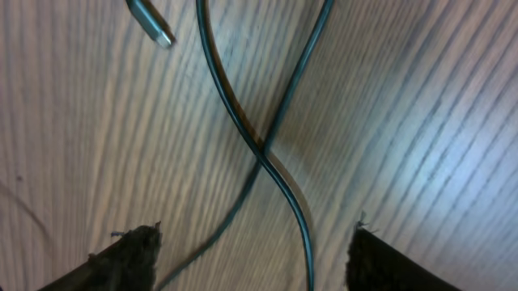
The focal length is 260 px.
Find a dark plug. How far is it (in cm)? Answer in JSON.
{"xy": [163, 31], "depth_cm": 15.3}
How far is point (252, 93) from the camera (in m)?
0.158
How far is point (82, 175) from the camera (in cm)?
19.1
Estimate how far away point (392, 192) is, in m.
0.167
